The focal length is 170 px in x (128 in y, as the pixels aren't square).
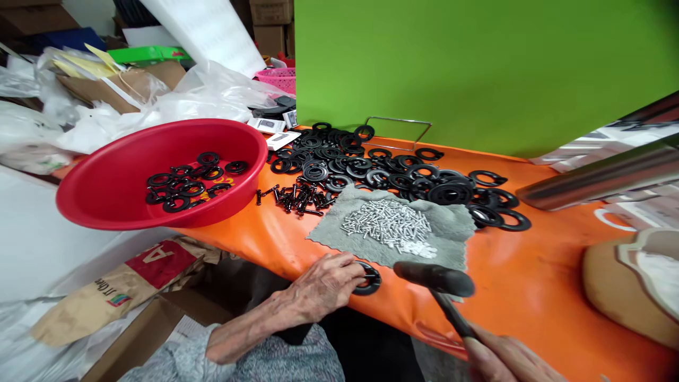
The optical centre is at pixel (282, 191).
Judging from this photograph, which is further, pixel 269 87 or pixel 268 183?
pixel 269 87

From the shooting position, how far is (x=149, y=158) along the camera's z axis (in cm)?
39.2

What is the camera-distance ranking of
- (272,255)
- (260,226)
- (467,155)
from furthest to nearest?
1. (467,155)
2. (260,226)
3. (272,255)

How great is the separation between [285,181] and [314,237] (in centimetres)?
18.6

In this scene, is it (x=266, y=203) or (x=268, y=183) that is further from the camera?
(x=268, y=183)

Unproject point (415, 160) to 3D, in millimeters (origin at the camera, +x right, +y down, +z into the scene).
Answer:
(321, -99, 400)

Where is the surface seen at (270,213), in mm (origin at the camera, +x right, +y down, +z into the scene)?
(-25, 63, 343)

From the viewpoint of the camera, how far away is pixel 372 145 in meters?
0.47

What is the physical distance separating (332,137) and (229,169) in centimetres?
31.0

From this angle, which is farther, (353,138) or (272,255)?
(353,138)

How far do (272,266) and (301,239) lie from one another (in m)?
0.07

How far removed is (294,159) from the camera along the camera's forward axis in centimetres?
42.0

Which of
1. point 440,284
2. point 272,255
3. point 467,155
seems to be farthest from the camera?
point 467,155

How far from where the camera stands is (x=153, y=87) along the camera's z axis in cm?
45.9

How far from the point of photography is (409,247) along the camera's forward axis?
0.28 metres

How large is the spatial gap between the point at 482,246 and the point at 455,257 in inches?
2.28

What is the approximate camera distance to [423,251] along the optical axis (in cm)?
27.4

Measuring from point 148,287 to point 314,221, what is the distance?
0.61m

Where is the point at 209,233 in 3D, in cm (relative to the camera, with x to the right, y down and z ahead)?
(-14.6, 11.2, 33.0)

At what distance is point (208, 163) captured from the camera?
17.88 inches

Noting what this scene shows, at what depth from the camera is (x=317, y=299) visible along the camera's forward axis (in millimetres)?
194

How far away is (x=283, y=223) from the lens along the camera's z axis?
327 mm

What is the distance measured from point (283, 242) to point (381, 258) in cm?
16.5
